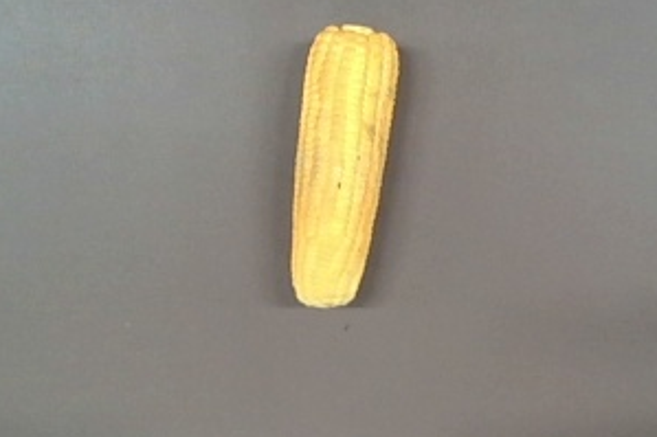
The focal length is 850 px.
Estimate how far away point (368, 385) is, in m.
0.54
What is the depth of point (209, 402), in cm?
53.6
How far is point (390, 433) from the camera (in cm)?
54.2
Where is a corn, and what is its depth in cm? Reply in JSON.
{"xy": [352, 60], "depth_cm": 44.9}
